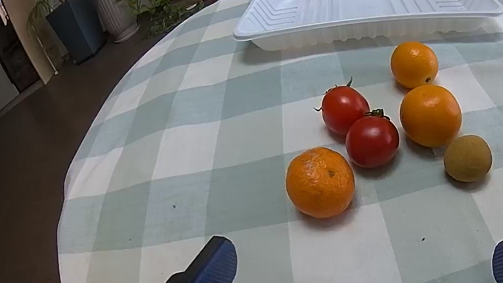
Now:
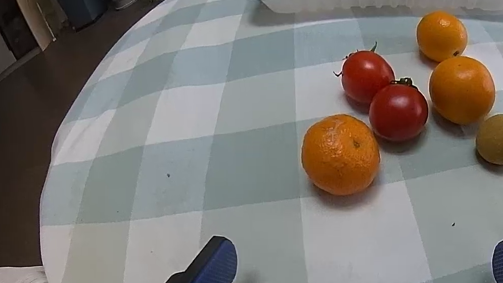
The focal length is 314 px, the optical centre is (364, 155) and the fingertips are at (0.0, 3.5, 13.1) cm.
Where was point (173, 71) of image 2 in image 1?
[173, 110]
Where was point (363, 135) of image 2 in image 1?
[337, 165]
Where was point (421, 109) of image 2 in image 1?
[391, 137]
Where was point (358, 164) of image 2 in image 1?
[332, 191]
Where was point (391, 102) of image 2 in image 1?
[364, 133]
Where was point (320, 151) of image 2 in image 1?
[300, 181]
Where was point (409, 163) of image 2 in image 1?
[383, 186]
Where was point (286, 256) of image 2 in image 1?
[277, 272]
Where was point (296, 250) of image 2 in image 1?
[285, 267]
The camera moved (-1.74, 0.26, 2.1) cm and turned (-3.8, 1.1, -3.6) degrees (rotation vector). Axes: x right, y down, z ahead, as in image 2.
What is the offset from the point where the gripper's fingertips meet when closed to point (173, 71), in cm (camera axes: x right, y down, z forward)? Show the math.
Match in image 1: (173, 110)
Lens distortion: too large to triangulate
Depth ≈ 23.0 cm
Right of the camera ≈ -16.6 cm
Down from the camera ≈ -7.3 cm
From the fingertips = (right, down, depth) − fingertips = (-16.6, -7.3, 23.0) − (0.0, 3.5, 13.1) = (-16.6, -10.8, 9.9) cm
Would closing now pinch that exact spot? no
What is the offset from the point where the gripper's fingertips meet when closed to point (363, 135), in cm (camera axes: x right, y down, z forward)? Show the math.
Match in image 1: (337, 165)
Lens distortion: small
With the camera's turn undone = (337, 165) rotated by (3.8, -1.1, 3.6) degrees = (331, 142)
Parallax in x = 331 − 363 = -32 px
Pixels from centre = 331 − 364 = -33 px
Depth = (focal length × move right − pixels from centre × move ahead) / parallax = (314 × (-1.74) − (-33) × 2.1) / (-32) = (-546.36 − (-69.3)) / (-32) = -477.06 / (-32) = 14.9 cm
Right of the camera = (x − centre x) × depth / focal length = (363 − 364) × 14.9 / 314 = 0.0 cm
Down from the camera = (y − centre y) × depth / focal length = (135 − 155) × 14.9 / 314 = -0.9 cm
From the fingertips = (right, down, depth) − fingertips = (0.0, -0.9, 14.9) − (0.0, 3.5, 13.1) = (0.0, -4.4, 1.8) cm
Would closing now pinch that exact spot? no
